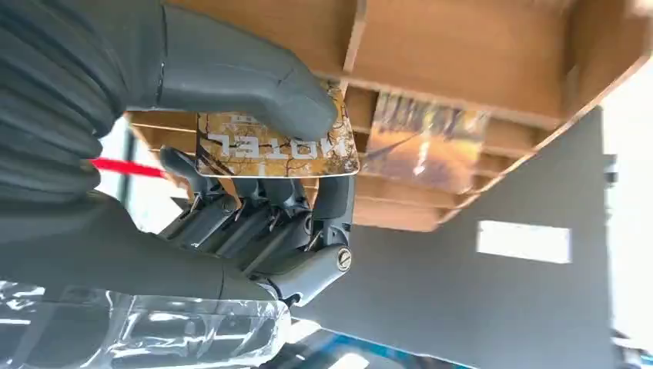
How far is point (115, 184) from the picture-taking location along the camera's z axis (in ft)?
7.175
